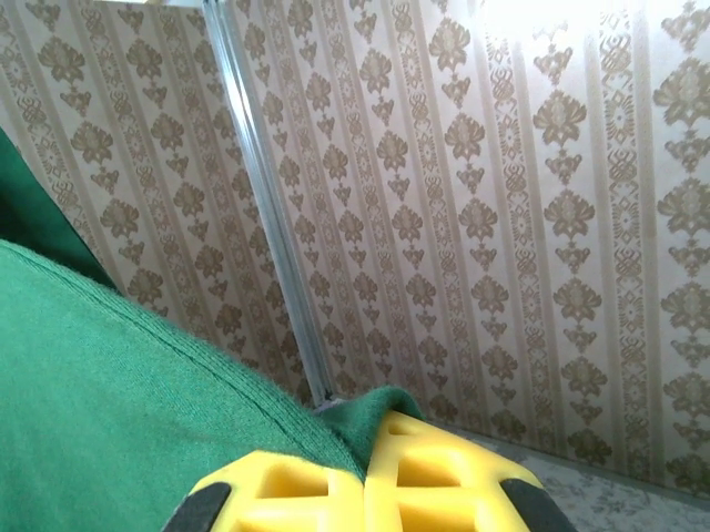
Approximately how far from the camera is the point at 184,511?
56 mm

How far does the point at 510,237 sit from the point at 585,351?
0.701ft

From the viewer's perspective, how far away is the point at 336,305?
1019mm

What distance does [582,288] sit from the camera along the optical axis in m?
0.644

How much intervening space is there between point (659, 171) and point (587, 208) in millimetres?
95

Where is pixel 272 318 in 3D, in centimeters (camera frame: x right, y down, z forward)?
(-20.6, 12.7, 104.1)

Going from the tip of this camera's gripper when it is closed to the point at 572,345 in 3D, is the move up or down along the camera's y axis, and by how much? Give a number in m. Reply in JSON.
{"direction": "down", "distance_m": 0.091}

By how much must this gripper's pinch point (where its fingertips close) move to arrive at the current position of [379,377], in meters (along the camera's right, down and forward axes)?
(0.049, 0.226, 0.920)

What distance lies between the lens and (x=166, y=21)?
2.741ft

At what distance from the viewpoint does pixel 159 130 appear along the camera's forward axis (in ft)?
2.717

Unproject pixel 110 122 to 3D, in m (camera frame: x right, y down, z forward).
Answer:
(-0.442, -0.255, 0.764)

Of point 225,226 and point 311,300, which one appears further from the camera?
point 311,300

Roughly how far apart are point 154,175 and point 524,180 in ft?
2.177

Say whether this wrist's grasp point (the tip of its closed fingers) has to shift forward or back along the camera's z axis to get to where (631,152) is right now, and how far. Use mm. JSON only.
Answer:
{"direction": "forward", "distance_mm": 451}

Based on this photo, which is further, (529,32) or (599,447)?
(599,447)

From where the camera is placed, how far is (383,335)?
95.4cm

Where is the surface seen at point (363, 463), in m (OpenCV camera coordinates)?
(0.001, 0.031, 0.068)

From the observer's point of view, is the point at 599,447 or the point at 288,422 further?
the point at 599,447

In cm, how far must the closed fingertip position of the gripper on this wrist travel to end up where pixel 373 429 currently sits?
1.5

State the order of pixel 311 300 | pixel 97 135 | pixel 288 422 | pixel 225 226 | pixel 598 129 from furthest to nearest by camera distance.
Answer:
pixel 311 300 > pixel 225 226 > pixel 97 135 > pixel 598 129 > pixel 288 422

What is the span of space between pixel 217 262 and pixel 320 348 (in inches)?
13.87

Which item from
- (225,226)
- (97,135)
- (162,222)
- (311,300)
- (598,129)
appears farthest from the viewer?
(311,300)

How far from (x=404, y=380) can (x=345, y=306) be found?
212 millimetres

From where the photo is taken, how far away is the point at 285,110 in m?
0.898

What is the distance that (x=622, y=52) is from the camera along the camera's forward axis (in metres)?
0.513

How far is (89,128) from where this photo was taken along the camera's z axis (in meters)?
0.739

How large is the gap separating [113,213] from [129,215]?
0.087 feet
